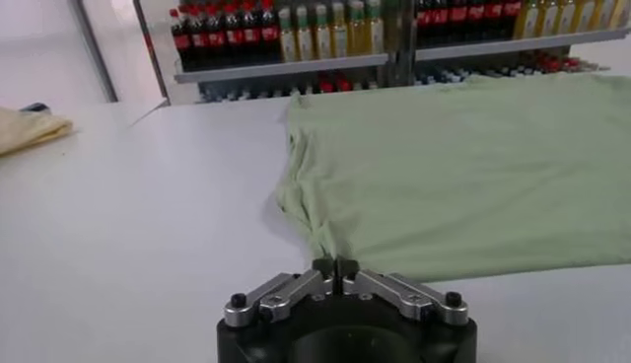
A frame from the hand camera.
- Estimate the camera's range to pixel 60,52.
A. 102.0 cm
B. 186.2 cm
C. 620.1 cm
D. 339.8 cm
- B. 186.2 cm
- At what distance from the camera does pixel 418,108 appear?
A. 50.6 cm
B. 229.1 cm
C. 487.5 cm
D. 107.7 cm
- A. 50.6 cm
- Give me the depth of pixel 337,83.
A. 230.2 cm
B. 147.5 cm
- B. 147.5 cm
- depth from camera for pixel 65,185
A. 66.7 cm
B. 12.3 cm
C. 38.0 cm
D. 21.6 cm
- C. 38.0 cm
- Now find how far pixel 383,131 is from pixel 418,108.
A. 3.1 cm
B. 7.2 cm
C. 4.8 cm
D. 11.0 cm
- D. 11.0 cm
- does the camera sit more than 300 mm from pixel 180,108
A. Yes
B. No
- A. Yes
